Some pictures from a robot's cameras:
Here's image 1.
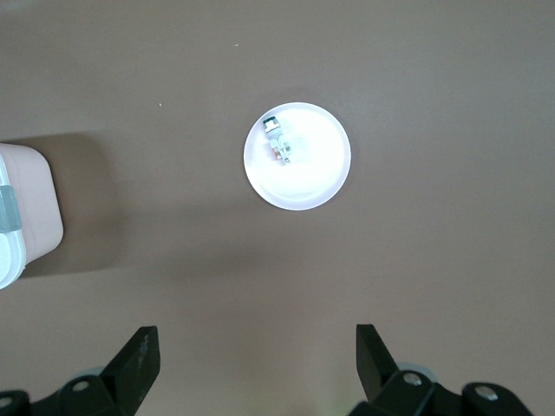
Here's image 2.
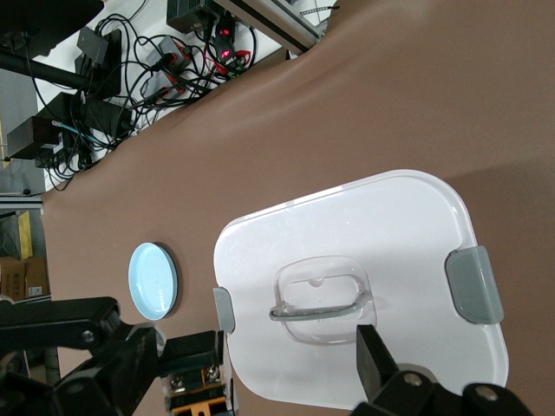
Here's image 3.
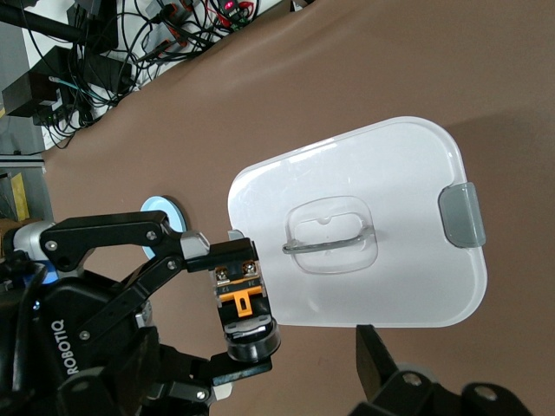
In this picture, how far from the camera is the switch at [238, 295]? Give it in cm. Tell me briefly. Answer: About 18.4 cm.
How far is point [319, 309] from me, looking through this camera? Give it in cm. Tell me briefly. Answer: Maybe 45.1 cm.
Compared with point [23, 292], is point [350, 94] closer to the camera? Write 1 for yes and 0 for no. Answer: 0
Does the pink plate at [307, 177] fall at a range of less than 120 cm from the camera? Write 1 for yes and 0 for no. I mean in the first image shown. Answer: 1
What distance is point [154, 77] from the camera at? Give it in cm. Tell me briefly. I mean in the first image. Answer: 57.8 cm.
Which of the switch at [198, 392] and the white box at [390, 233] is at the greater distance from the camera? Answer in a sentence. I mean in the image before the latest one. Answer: My answer is the white box.
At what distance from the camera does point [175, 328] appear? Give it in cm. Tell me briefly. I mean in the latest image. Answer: Maybe 89.7 cm.
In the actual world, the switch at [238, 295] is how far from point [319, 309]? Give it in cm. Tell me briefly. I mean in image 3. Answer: 29.1 cm or so.
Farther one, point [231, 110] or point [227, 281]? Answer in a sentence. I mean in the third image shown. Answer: It would be point [231, 110].
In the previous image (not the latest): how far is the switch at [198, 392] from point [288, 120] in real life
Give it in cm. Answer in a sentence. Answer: That's roughly 48.8 cm.
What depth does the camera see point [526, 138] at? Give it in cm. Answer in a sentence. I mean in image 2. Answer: Its depth is about 39.0 cm.
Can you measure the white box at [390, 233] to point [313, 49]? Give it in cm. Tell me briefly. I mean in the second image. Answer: Looks like 35.7 cm.
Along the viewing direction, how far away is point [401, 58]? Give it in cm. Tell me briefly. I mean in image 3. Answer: Depth: 49.9 cm.
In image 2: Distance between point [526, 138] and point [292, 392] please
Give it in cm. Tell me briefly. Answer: Approximately 41.1 cm.
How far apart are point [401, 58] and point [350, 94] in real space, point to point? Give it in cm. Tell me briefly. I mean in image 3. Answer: Looks like 9.0 cm.
